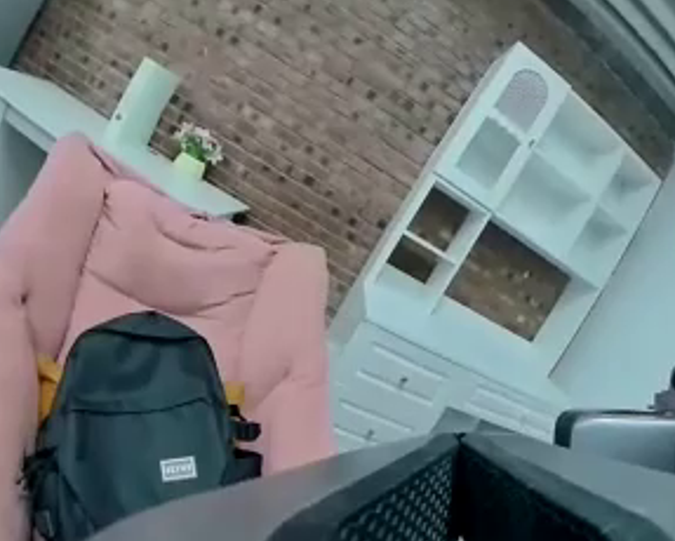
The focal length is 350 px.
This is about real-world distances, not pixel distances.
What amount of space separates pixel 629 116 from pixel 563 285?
107.3 centimetres

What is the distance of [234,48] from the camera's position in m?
1.469

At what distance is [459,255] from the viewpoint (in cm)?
136.9

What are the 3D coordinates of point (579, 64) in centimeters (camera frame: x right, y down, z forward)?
(118.3, -110.7, 137.9)

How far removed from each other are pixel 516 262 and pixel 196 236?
1478 mm

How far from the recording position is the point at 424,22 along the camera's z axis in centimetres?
139.9

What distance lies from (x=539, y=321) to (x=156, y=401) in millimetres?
1804

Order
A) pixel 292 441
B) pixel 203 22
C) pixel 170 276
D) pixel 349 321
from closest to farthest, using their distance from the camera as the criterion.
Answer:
1. pixel 292 441
2. pixel 170 276
3. pixel 349 321
4. pixel 203 22

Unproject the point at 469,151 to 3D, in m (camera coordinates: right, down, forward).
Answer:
(0.496, -0.475, 1.282)

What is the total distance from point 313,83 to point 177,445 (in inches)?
57.02

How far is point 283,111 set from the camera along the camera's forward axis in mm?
1528

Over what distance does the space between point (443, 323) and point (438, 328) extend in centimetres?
11.1

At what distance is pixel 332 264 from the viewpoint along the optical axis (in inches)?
66.39

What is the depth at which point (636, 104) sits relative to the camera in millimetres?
1393

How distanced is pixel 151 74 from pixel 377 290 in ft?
3.810

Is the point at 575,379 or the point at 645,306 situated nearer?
the point at 645,306

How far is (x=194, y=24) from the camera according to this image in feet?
4.749

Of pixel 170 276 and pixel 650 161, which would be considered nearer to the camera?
pixel 170 276

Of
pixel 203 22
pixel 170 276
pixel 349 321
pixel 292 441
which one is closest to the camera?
pixel 292 441

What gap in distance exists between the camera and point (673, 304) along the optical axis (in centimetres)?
115.5

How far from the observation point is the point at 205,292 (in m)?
0.781

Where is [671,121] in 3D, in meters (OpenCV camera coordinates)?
(1.922, -0.932, 1.385)

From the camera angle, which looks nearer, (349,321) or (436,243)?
(349,321)
